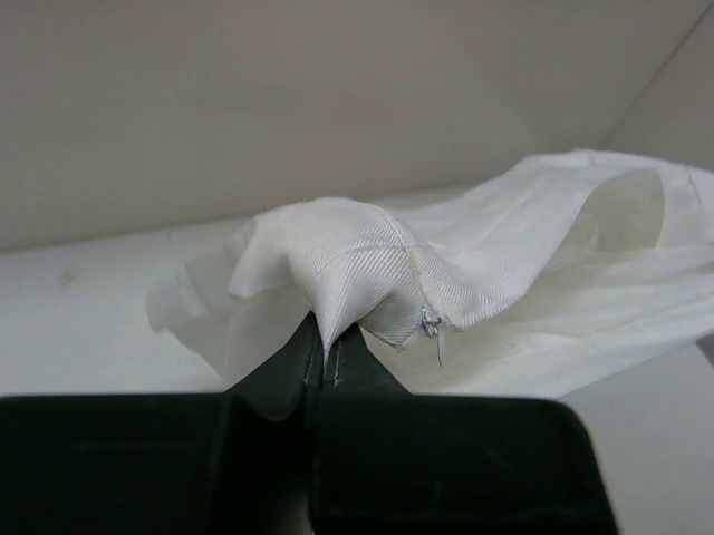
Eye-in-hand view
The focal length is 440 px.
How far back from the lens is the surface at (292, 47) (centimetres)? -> Approx. 43.7 centimetres
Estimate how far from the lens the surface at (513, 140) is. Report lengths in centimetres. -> Approx. 68.7 centimetres
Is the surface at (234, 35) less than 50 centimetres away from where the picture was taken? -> Yes
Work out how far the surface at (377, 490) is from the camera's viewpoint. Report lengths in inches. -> Approx. 1.2 inches
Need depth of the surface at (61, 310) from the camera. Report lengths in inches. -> Approx. 20.1 inches
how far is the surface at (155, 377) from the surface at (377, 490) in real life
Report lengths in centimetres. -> Approx. 51.9 centimetres
